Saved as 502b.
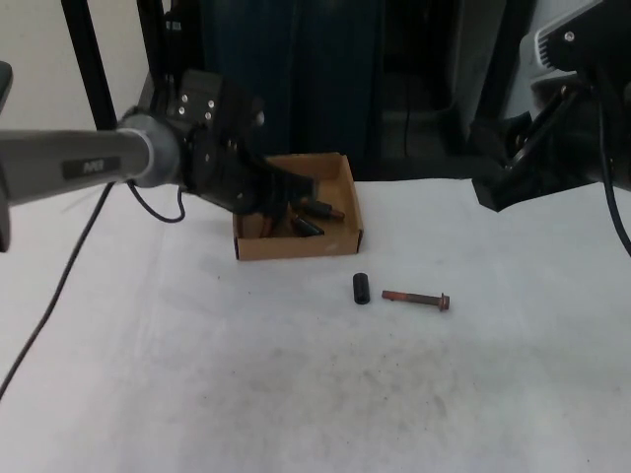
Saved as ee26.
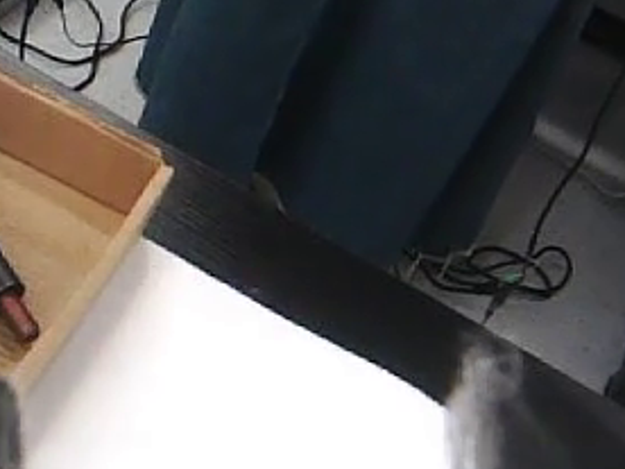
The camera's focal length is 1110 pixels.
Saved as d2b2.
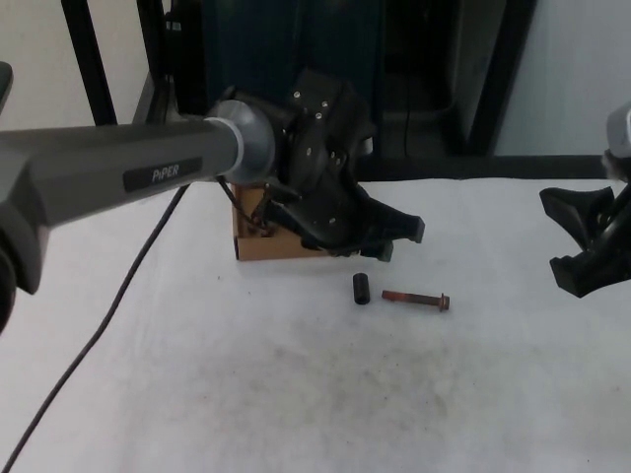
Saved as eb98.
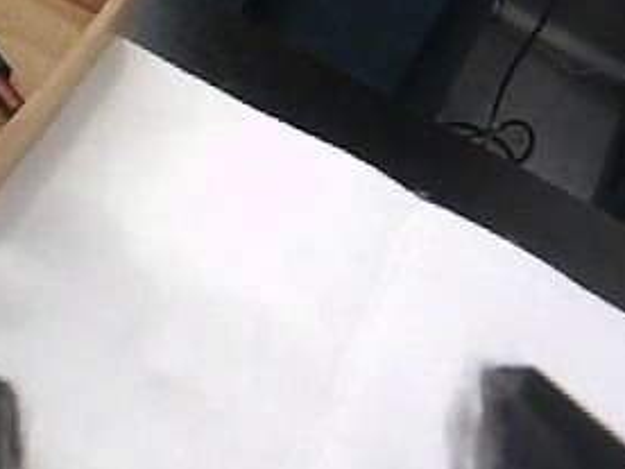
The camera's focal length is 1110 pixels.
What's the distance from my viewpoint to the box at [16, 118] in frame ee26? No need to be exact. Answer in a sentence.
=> In camera coordinates, the box at [16, 118] in frame ee26 has a depth of 49 cm.
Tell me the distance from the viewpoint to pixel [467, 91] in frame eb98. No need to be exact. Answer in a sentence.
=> Seen from the camera, pixel [467, 91] in frame eb98 lies at a depth of 174 cm.
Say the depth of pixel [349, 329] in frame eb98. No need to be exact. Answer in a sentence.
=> The z-distance from the camera to pixel [349, 329] in frame eb98 is 47 cm.
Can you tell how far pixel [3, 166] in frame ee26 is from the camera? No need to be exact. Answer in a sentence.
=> The camera sees pixel [3, 166] in frame ee26 at a depth of 50 cm.
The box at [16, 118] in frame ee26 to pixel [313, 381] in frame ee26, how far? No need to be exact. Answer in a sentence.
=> The box at [16, 118] in frame ee26 and pixel [313, 381] in frame ee26 sit about 18 cm from each other.
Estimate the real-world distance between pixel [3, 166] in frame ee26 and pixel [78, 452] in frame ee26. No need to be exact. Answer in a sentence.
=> The straight-line distance between pixel [3, 166] in frame ee26 and pixel [78, 452] in frame ee26 is 15 cm.
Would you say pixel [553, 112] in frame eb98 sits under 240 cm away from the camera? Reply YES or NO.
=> YES.
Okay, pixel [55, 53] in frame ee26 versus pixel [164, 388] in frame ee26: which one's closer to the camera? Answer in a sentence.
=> When pixel [55, 53] in frame ee26 and pixel [164, 388] in frame ee26 are compared by distance to the camera, the closer is pixel [164, 388] in frame ee26.
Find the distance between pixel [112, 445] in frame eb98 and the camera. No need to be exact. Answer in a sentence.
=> The distance between the lens and pixel [112, 445] in frame eb98 is 40 cm.
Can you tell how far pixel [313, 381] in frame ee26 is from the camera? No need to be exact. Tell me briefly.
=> Pixel [313, 381] in frame ee26 sits 48 cm from the camera.
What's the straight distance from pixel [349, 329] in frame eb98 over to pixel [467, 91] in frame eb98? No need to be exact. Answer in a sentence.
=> The vector from pixel [349, 329] in frame eb98 to pixel [467, 91] in frame eb98 has a length of 132 cm.
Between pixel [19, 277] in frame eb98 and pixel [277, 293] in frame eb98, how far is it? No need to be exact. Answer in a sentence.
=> A straight line from pixel [277, 293] in frame eb98 to pixel [19, 277] in frame eb98 would be 11 cm long.
